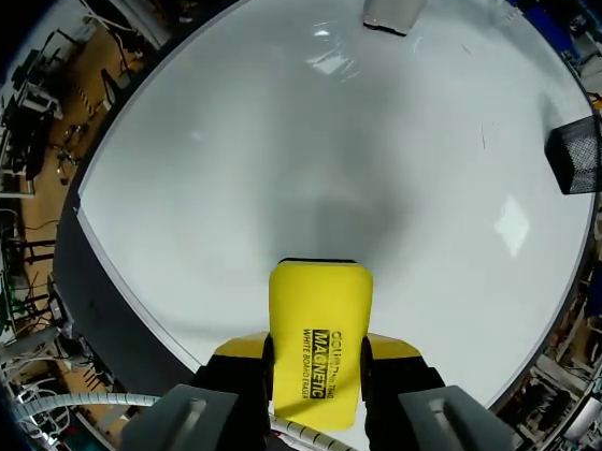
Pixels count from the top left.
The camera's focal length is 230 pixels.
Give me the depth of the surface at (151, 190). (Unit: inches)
about 6.7 in
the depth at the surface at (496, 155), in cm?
about 14.7 cm
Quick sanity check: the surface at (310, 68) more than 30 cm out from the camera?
no
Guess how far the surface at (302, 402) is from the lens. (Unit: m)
about 0.097 m
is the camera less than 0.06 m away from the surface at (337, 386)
no
